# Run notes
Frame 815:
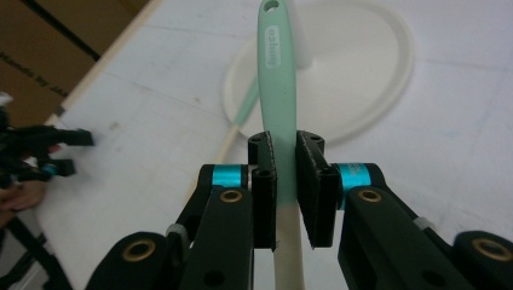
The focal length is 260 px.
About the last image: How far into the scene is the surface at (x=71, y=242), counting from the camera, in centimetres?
~32.6 cm
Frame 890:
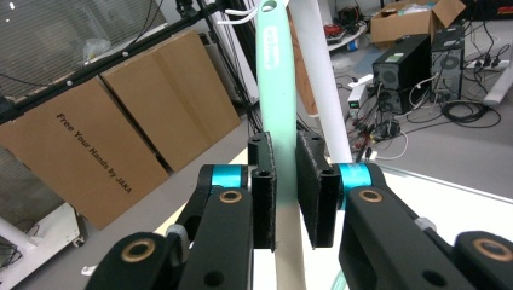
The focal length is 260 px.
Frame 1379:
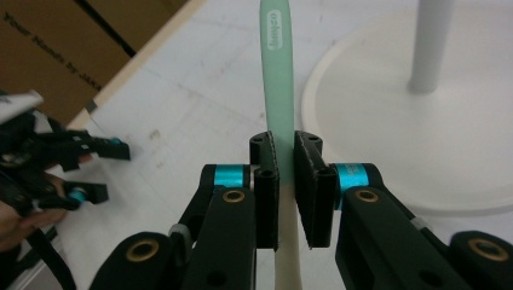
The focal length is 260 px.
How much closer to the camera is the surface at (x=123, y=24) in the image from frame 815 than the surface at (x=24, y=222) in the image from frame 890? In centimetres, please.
45.1 cm
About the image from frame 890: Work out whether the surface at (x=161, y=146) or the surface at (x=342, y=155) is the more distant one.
The surface at (x=161, y=146)
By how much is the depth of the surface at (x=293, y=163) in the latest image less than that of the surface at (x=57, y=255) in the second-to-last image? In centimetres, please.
178.3 cm
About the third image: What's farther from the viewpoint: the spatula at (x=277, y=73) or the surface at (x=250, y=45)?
The surface at (x=250, y=45)
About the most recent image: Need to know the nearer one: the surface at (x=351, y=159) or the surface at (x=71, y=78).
The surface at (x=351, y=159)
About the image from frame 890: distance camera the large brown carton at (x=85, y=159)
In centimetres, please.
~174.9 cm
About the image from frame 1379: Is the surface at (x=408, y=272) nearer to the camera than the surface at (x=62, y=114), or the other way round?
The surface at (x=408, y=272)
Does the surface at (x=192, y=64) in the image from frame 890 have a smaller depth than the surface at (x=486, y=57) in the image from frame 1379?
No
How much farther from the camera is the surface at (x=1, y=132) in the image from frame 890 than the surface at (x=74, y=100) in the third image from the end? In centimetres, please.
92.1 cm
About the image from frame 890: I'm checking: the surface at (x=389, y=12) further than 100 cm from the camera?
Yes
